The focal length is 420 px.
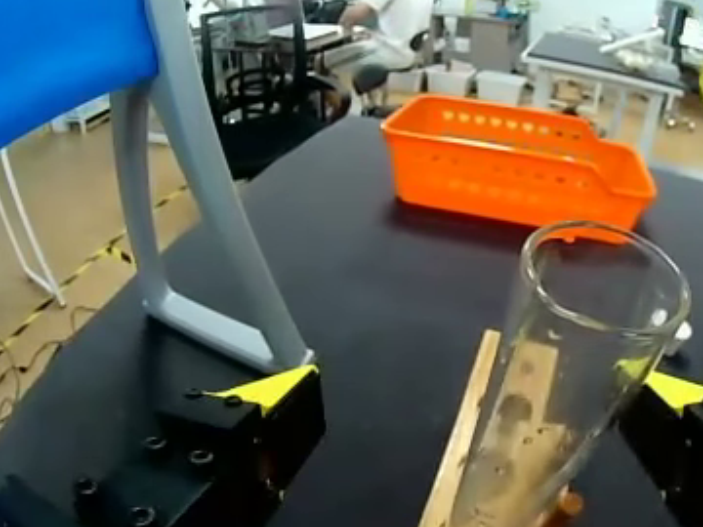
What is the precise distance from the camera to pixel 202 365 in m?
0.294

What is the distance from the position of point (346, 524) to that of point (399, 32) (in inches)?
96.72

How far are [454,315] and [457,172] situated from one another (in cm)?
15.9

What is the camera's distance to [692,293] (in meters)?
0.300

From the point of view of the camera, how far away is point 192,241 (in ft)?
1.382

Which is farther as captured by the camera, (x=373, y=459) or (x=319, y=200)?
(x=319, y=200)

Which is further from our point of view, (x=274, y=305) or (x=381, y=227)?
(x=381, y=227)

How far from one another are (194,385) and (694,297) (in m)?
0.440

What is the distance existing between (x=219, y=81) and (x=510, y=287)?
1485 mm

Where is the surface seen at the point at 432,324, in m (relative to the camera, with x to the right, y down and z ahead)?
(0.061, 0.048, 0.314)

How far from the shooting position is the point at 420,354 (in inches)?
11.47

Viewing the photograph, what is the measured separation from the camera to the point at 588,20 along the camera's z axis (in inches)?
142.96

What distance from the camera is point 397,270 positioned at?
14.52 inches

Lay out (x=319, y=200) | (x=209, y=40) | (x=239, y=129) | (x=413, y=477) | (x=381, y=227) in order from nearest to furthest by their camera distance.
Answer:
(x=413, y=477) → (x=381, y=227) → (x=319, y=200) → (x=209, y=40) → (x=239, y=129)

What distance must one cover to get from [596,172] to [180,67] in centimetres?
34.9

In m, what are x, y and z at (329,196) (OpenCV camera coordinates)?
(-0.027, -0.077, 0.481)

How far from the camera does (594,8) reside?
11.557ft

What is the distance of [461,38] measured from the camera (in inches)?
133.78

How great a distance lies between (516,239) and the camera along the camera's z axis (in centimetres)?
39.4

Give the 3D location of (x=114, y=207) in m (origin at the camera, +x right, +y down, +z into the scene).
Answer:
(-1.411, -0.267, 2.120)

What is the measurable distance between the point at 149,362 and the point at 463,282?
27.3 cm

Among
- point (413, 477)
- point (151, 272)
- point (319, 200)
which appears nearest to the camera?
point (413, 477)

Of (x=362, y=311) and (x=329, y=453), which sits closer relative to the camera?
(x=329, y=453)
